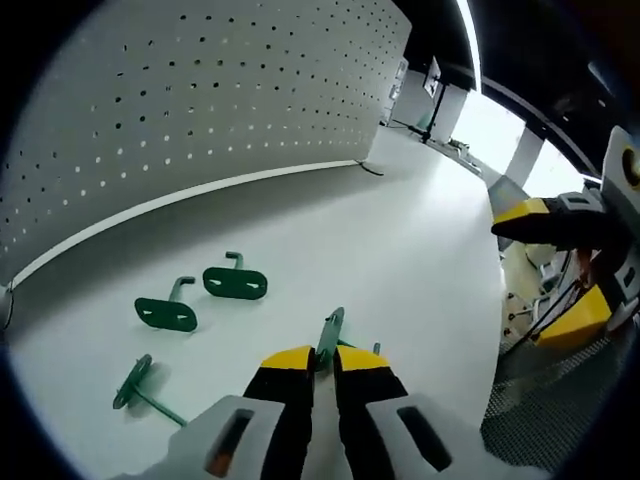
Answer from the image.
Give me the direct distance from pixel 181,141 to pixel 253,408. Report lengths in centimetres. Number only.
22.8
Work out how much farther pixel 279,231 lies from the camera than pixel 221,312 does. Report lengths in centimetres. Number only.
7.6
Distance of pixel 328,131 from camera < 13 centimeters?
No.
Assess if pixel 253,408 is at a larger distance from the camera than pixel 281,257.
No.
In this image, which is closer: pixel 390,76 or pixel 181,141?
pixel 181,141
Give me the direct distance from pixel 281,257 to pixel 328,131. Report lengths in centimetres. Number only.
24.0
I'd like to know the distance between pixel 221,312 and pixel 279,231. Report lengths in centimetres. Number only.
9.9
